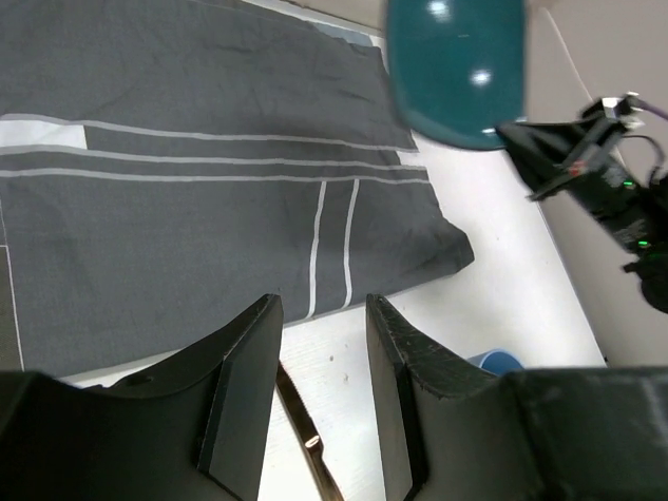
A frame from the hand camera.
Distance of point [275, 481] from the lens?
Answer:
35.9 cm
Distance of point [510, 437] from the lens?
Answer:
3.4 cm
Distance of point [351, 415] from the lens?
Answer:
42.4 cm
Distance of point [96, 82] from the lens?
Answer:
38.8 cm
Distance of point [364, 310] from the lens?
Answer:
48.1 cm
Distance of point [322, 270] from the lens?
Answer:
46.1 cm
